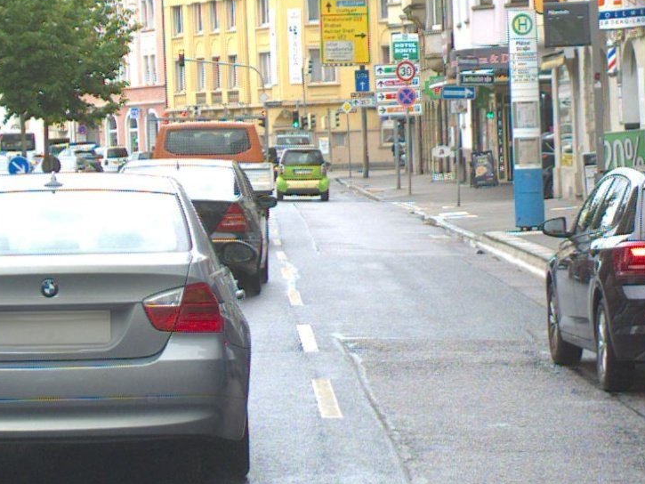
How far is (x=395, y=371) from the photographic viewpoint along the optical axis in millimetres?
20495

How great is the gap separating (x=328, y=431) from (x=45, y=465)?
343cm

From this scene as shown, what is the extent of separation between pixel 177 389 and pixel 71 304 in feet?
1.84

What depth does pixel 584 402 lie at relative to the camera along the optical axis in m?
18.4

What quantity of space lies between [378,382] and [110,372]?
7.07m

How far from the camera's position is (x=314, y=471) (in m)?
14.2

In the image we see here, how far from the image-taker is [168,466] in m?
12.7

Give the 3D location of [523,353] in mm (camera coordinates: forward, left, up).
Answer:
(22951, -1506, -833)

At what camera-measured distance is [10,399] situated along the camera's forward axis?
12554mm

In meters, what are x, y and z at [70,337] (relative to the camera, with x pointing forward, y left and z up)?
(12.63, 1.04, -0.39)

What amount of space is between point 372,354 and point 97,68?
122ft

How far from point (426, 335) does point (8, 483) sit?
10.8 m

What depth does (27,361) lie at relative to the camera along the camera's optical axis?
12.7m

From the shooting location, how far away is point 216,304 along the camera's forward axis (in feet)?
42.0

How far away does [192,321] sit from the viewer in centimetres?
1268

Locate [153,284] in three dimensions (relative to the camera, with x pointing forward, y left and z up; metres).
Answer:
(12.69, 0.70, -0.17)

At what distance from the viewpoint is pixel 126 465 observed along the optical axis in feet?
41.5
